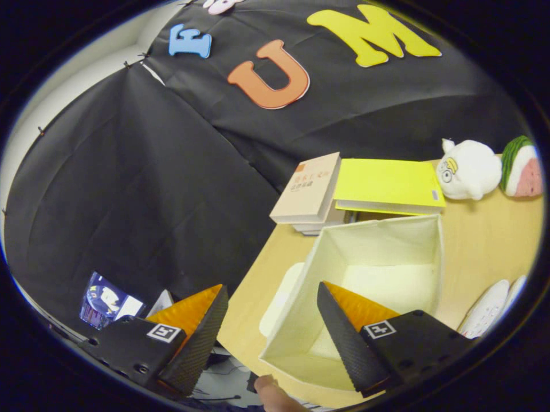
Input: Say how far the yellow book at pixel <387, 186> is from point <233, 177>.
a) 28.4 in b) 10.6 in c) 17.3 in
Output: a)
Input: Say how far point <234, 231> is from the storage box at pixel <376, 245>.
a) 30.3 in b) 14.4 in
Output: a)
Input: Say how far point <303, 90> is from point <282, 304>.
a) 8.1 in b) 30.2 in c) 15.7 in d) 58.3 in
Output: b)
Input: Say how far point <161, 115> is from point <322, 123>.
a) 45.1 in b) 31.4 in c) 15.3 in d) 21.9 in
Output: b)
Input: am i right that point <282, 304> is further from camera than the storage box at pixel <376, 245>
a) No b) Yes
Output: b)
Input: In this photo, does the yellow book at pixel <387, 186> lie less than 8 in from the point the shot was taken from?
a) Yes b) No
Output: b)
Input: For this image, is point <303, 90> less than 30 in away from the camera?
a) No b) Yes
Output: b)
